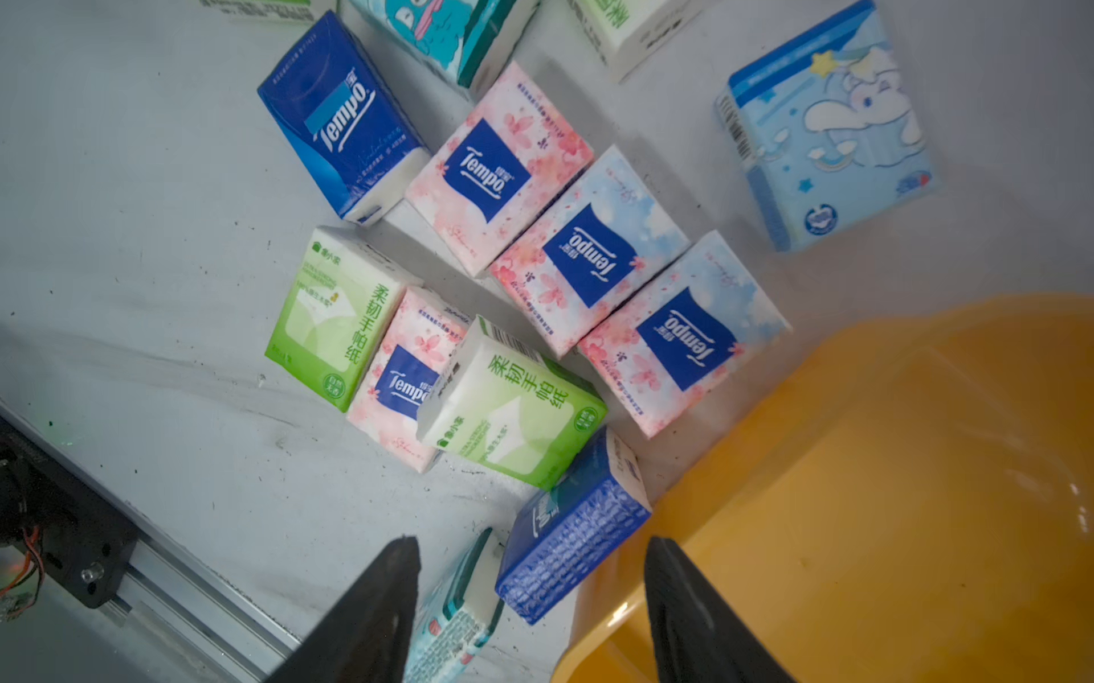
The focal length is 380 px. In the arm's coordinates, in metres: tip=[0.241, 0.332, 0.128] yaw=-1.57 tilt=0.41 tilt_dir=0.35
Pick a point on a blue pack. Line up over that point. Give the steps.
Blue pack: at (570, 526)
Spot straight below the gripper: (562, 444)
Error right in the image: about 0.006 m
Error up in the image: about -0.025 m
Image right, in the arm's axes = (cos(yaw), sin(yaw)) = (cos(-1.57), sin(-1.57)) = (0.001, -1.000)
Image up, in the arm's axes = (-sin(yaw), cos(yaw)) = (1.000, 0.001)
Move = error right * image right + error up * image up = 0.006 * (0.001, -1.000) + (-0.025) * (1.000, 0.001) = (-0.025, -0.006) m
Target = tip + move = (0.241, 0.332) + (-0.025, -0.006) = (0.216, 0.326) m
Distance to move = sqrt((-0.025)^2 + (-0.006)^2) = 0.026 m
Already lined up (within 0.02 m)? 0.026 >= 0.02, so no
